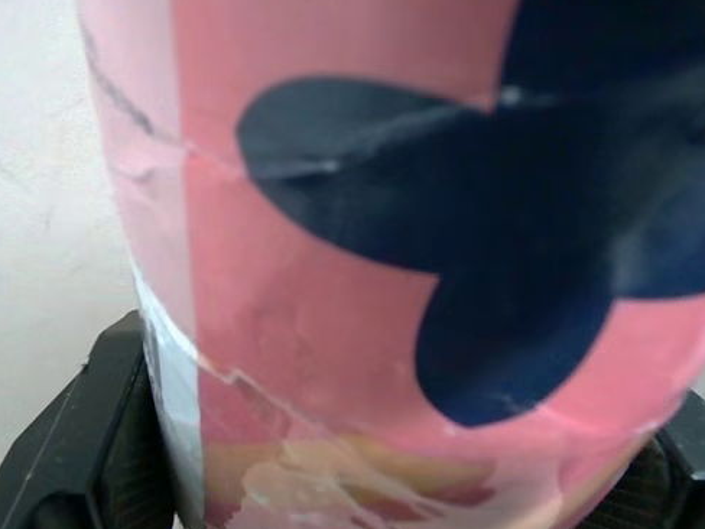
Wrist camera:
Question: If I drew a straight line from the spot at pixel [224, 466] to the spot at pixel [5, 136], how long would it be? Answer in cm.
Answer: 9.4 centimetres

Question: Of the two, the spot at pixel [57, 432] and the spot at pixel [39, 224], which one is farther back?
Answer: The spot at pixel [39, 224] is more distant.

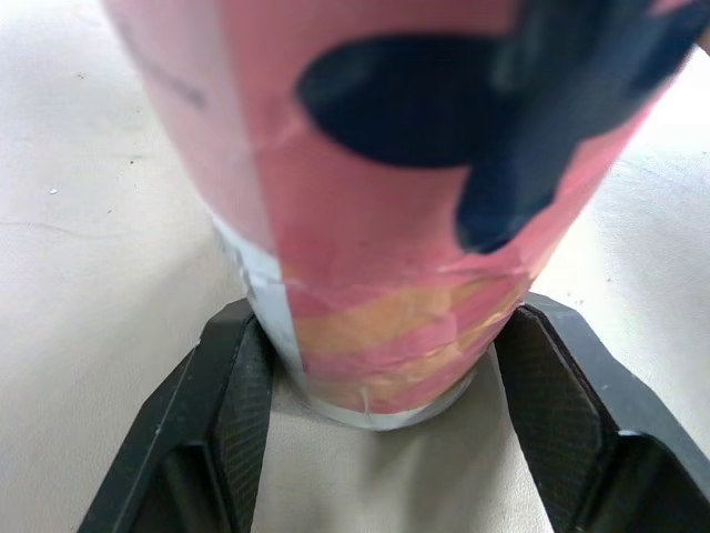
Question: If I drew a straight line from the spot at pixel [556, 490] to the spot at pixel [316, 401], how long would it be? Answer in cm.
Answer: 4.5 centimetres

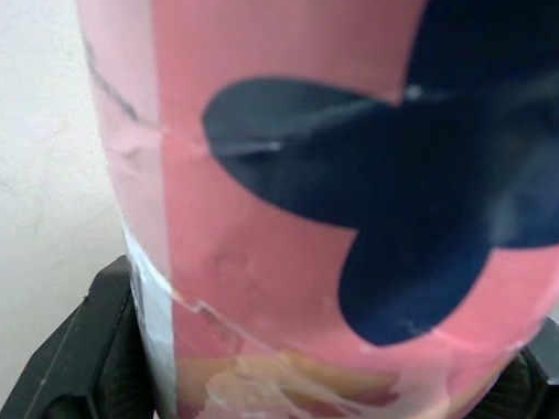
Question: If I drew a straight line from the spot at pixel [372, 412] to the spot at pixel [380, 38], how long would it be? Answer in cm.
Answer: 4.7 centimetres

